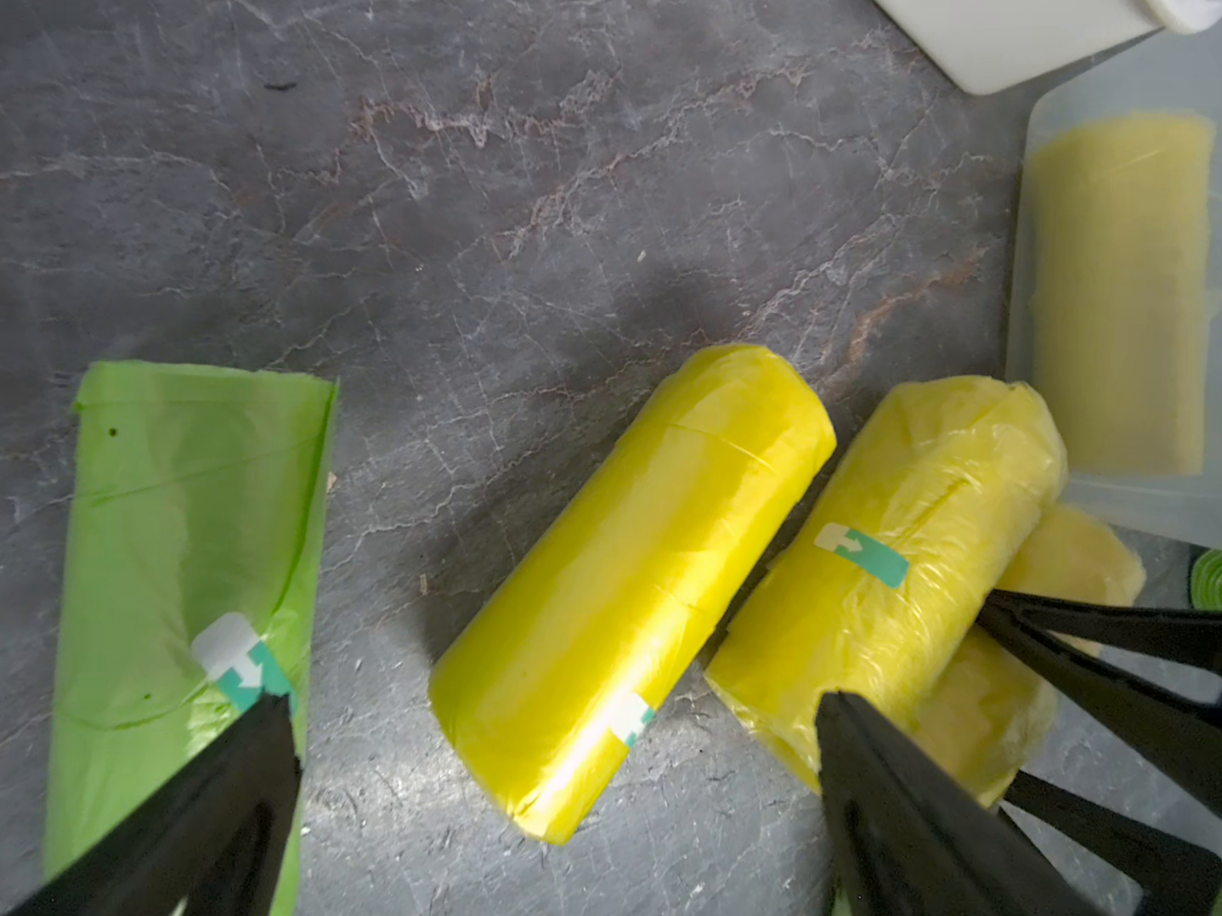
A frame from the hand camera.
Operator: Once the picture is rotated 180 degrees, which would have the smaller top-origin y pixel value, the yellow roll @ (550,686) or the green roll @ (198,508)?
[A] the yellow roll
[B] the green roll
Robot: A
Operator: Wedging a spacer between the green roll @ (198,508) and the yellow roll @ (550,686), should it be placed just right or left of the green roll @ (198,508) in the image?
[A] right
[B] left
Robot: A
Operator: If objects in the photo were listed from top to bottom, which of the green roll @ (198,508) or the yellow roll @ (550,686) would come later?
[A] the yellow roll
[B] the green roll
Robot: A
Operator: Which way would a fan aimed from the green roll @ (198,508) at the yellow roll @ (550,686) push the air, left or right as seen by the camera?
[A] left
[B] right
Robot: B
